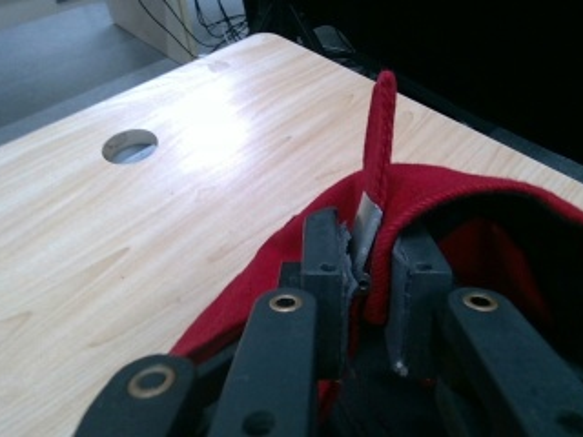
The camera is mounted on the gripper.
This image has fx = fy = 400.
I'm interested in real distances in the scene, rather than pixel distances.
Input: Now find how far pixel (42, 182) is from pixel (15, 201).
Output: About 0.025 m.
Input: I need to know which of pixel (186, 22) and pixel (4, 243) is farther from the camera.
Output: Pixel (186, 22).
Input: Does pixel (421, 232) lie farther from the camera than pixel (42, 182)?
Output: No.
